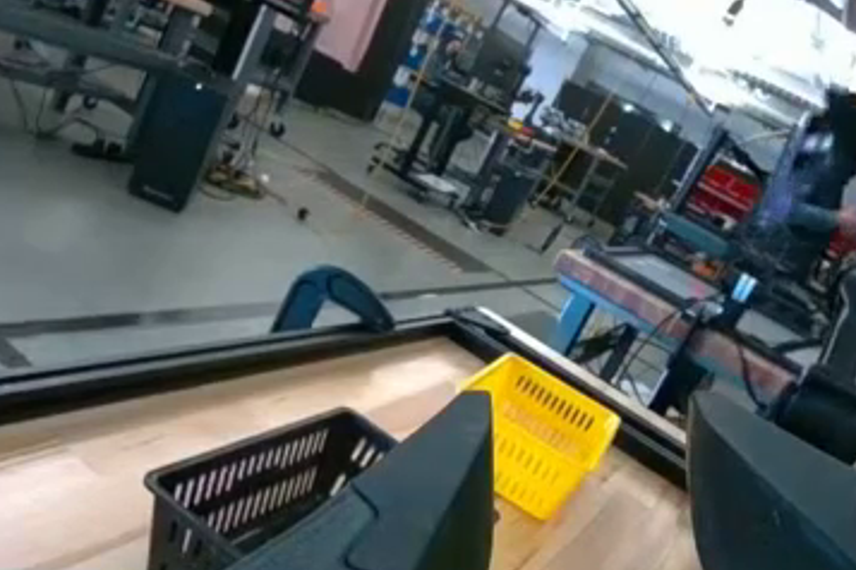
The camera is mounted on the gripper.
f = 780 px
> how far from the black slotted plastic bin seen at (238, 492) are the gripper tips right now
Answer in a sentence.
Measured at the fingertips, my distance to the black slotted plastic bin is 315 millimeters.
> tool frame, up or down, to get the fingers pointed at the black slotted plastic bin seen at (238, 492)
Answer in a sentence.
For pointing at the black slotted plastic bin seen at (238, 492), the required vertical shift in the tool frame is down.
